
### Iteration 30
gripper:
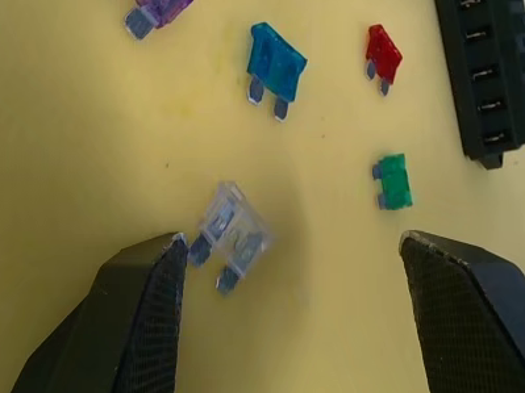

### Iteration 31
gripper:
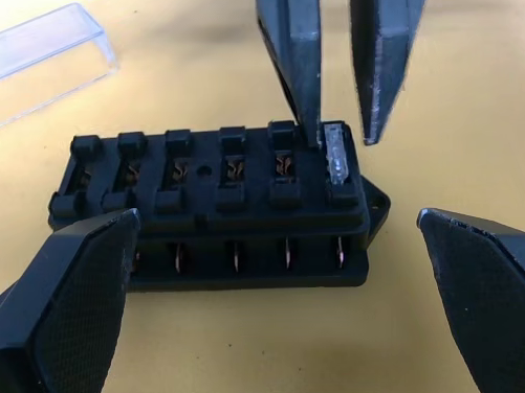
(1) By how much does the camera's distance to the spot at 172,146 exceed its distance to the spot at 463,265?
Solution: Around 39 millimetres.
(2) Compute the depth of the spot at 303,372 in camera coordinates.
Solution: Around 111 millimetres.
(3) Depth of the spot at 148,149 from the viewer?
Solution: Around 127 millimetres.
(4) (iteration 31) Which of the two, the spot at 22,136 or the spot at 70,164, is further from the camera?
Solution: The spot at 22,136.
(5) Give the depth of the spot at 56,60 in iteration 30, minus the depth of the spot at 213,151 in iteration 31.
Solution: -39 millimetres.
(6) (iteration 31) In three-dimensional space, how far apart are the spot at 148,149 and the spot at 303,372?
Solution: Around 79 millimetres.
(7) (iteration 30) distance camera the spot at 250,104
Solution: Around 124 millimetres.
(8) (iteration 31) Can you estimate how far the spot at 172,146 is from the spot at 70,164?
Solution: Around 32 millimetres.
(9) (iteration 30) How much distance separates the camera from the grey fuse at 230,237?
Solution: Around 112 millimetres.
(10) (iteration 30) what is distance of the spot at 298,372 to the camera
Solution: Around 123 millimetres.
